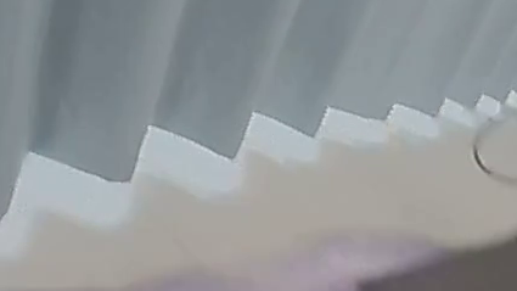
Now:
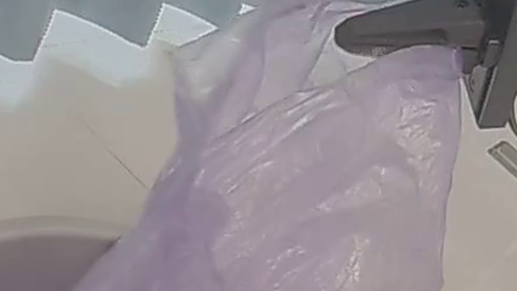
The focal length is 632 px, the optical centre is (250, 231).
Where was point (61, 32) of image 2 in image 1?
[155, 149]
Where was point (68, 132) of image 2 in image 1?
[164, 251]
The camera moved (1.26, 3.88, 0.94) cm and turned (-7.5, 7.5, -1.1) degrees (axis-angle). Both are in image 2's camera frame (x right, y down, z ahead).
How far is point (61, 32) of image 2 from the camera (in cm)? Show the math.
In image 1: (155, 149)
Lens distortion: too large to triangulate
Depth ≈ 82.9 cm
